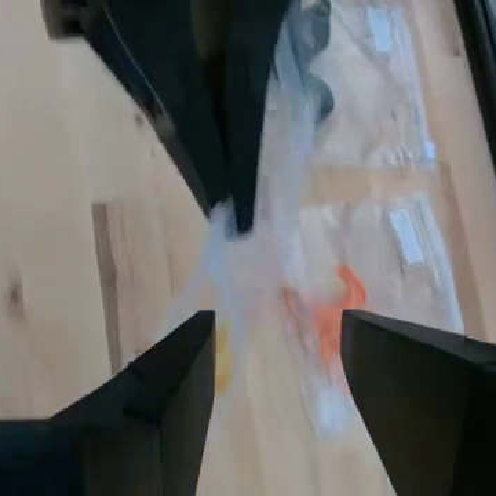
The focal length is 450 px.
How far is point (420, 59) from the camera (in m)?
0.403
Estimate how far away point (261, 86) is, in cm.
11.7
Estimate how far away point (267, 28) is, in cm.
11.2
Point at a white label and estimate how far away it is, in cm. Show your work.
Location: (400, 218)
Opposite edges: (398, 211), (417, 264)
Size in the image = sqrt((417 - 398)^2 + (264 - 211)^2) = 56 px
Physical size: about 4.6 cm
Depth = focal length * physical size / size in the image = 450 * 4.6 / 56 = 37.0 cm
